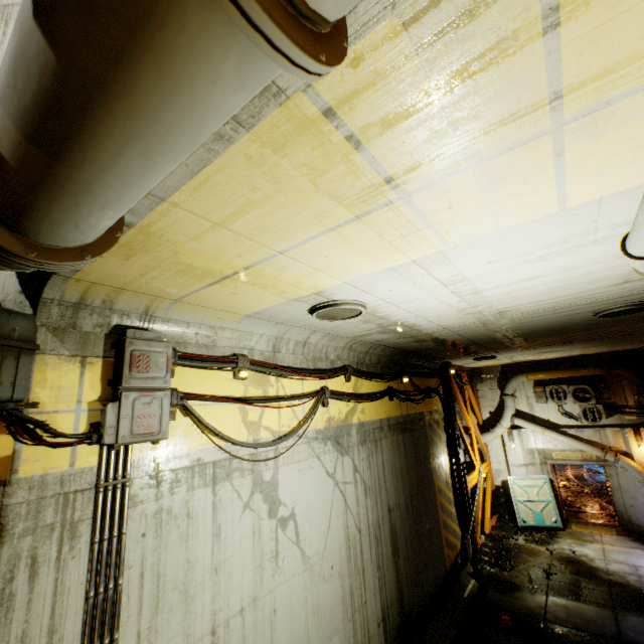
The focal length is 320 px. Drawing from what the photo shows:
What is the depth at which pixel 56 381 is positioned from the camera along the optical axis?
10.4ft

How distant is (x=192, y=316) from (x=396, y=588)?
24.4 feet

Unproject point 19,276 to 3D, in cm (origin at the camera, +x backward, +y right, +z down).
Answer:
(-325, -305, -46)

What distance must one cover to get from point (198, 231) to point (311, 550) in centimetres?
539

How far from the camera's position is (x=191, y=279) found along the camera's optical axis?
10.9 feet

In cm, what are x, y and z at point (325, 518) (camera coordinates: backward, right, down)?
(-577, 6, 353)

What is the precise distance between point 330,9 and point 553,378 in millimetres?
18290

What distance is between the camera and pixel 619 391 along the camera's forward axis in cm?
1363

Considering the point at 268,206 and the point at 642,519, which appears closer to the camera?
the point at 268,206

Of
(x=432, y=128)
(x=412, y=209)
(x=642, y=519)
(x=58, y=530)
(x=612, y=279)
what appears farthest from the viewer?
(x=642, y=519)

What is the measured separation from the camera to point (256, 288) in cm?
370

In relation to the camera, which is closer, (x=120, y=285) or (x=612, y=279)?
(x=120, y=285)

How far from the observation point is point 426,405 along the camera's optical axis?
10719 mm

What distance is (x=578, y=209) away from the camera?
254 cm

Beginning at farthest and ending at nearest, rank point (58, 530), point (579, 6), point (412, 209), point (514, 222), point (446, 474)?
1. point (446, 474)
2. point (58, 530)
3. point (514, 222)
4. point (412, 209)
5. point (579, 6)

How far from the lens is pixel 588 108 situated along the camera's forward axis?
161 cm

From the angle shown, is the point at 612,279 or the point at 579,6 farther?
the point at 612,279

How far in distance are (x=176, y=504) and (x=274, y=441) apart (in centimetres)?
170

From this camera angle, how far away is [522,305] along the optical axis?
5273mm

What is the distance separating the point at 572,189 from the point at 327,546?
20.3ft

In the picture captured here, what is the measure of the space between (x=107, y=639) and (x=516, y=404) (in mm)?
17253

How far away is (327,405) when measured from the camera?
6.32 m

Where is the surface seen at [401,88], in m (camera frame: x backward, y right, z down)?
(-1.44, 0.36, -1.05)
